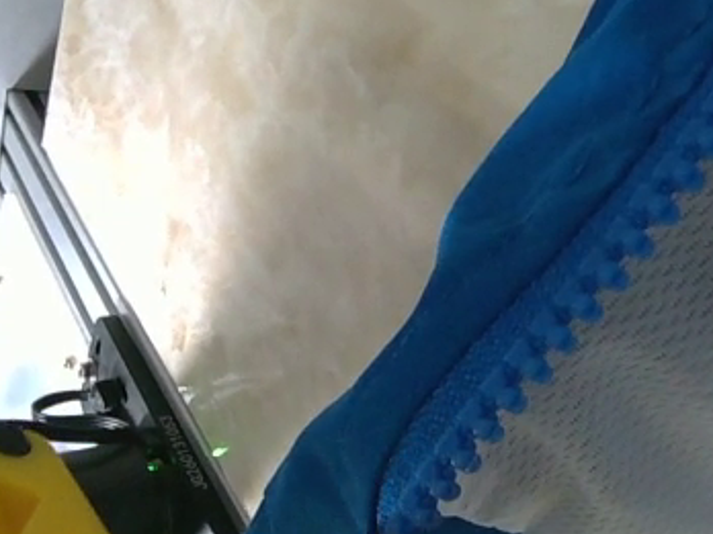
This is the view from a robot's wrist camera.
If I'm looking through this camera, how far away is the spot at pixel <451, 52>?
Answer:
22.1 centimeters
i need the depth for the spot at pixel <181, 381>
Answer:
37.2 centimeters
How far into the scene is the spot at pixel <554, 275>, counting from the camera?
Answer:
8.6 centimeters
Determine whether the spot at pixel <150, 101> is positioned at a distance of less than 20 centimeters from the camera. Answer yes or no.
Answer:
no
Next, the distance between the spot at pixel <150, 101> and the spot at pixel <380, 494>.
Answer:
32.2 centimeters
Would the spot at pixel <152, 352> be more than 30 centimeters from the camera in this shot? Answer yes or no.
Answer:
yes
